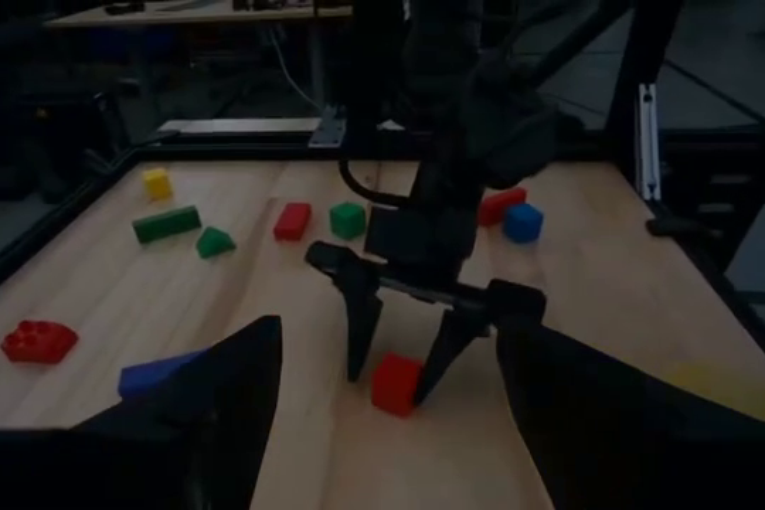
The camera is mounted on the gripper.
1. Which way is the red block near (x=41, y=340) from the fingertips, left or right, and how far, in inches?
Just about 11.0 in left.
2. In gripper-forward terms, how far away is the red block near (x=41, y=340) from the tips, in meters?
I'd say 0.250 m.
